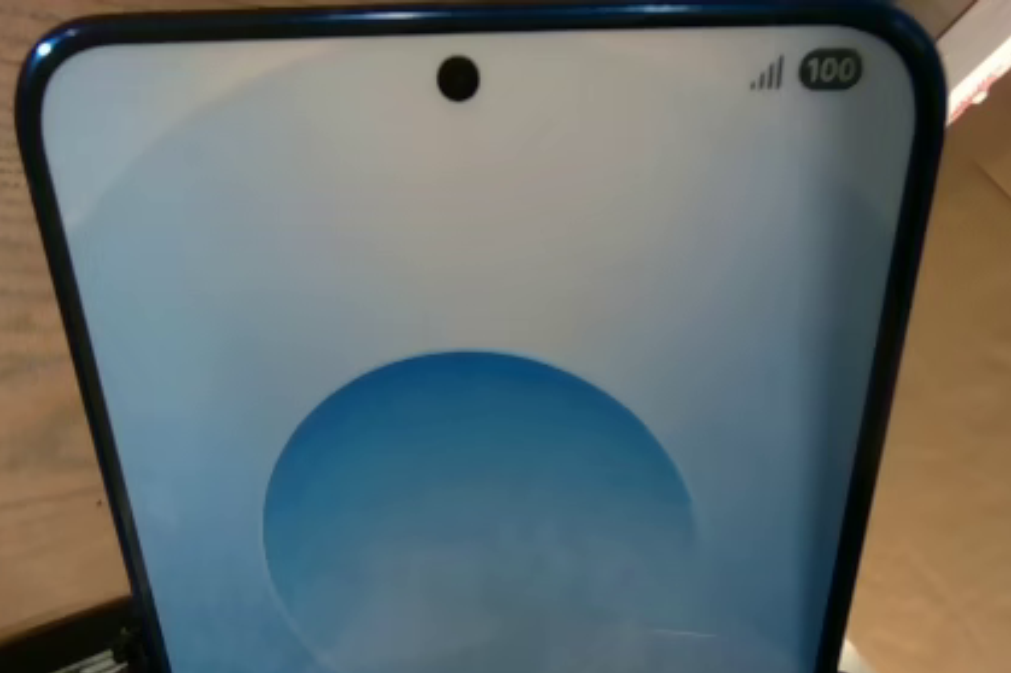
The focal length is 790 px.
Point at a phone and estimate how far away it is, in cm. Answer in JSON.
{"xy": [481, 252], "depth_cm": 6.7}
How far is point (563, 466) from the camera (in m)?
0.075
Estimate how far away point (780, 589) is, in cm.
7.7
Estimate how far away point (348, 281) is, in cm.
6.9
